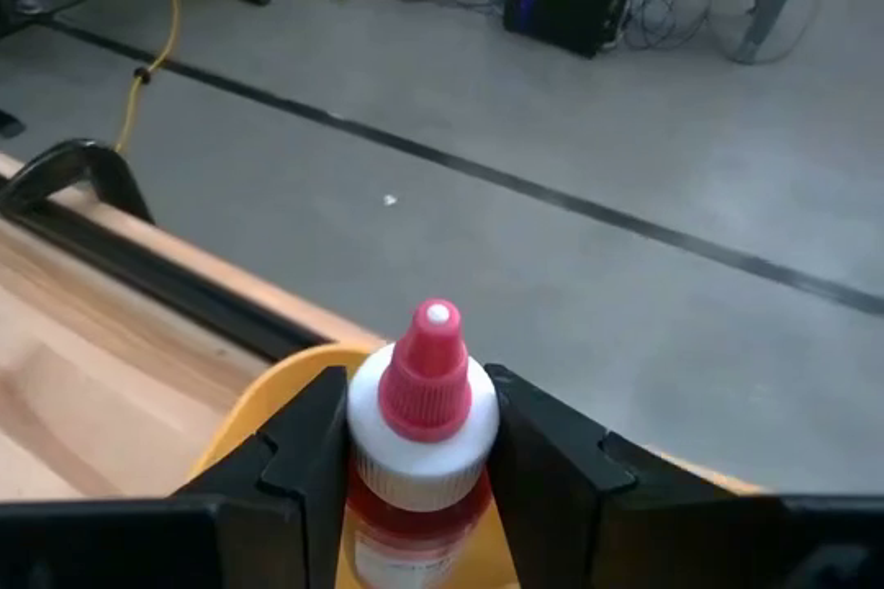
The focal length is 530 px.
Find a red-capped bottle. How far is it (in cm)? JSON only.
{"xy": [421, 429], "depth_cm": 8.3}
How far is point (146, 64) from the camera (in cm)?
216.3
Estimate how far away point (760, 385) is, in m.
1.208
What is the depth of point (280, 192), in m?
1.639
